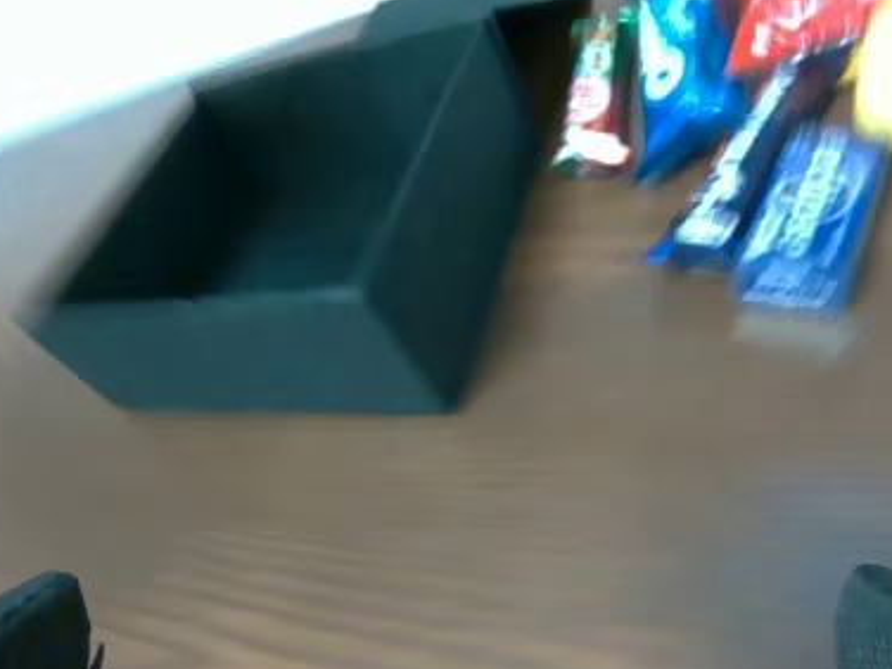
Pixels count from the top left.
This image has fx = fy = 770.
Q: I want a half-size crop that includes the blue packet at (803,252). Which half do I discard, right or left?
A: left
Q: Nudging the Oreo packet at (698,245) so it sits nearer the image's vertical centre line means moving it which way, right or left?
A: left
